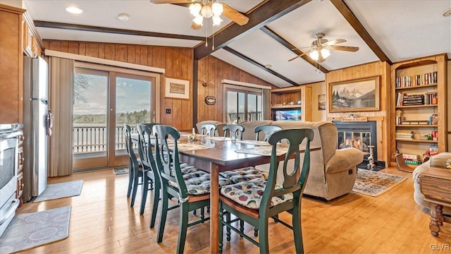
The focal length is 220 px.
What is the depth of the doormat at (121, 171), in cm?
423.8
